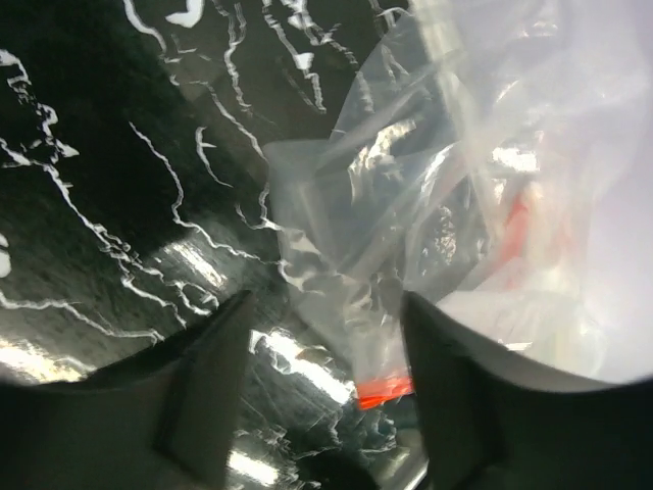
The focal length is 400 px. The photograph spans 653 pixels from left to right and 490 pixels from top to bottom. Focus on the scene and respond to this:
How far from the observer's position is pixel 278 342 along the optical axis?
22.3cm

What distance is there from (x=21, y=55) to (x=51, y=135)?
2.4 cm

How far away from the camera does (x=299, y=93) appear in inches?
7.03

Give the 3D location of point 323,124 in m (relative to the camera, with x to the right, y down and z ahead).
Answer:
(-0.003, -0.060, 0.191)

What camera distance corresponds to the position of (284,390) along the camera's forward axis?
23.9cm

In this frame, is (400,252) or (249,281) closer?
(249,281)

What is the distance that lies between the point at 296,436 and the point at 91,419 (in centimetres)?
23.2

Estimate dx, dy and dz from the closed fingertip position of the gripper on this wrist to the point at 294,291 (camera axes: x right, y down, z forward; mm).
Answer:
(-18, 3, 67)

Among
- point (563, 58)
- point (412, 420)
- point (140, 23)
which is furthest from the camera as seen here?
point (412, 420)

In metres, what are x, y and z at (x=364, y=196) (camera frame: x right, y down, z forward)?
(0.019, -0.029, 0.221)

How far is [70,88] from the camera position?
132 mm

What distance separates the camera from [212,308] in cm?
19.2

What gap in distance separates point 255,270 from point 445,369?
0.398ft

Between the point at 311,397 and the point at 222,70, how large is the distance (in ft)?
0.64

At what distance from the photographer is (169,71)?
147mm

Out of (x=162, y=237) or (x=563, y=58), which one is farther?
(x=563, y=58)

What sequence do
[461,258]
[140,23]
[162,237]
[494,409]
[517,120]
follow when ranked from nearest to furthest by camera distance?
[494,409] < [140,23] < [162,237] < [517,120] < [461,258]

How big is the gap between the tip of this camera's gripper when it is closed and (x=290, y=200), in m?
0.07

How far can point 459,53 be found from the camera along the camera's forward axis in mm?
222

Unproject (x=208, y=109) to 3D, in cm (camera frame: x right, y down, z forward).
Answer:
(-4.9, -5.6, 15.9)

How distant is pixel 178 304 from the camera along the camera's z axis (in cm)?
18.1

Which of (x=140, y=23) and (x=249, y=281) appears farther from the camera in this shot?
(x=249, y=281)

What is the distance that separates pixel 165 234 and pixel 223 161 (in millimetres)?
39

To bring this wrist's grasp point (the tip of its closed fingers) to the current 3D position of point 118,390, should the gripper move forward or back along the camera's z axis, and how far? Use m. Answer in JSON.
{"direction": "back", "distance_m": 0.088}

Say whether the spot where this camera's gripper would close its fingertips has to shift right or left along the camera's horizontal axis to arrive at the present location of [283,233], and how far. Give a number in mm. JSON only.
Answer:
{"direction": "left", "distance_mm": 22}

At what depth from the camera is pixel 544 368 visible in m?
0.08

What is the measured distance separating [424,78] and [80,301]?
198mm
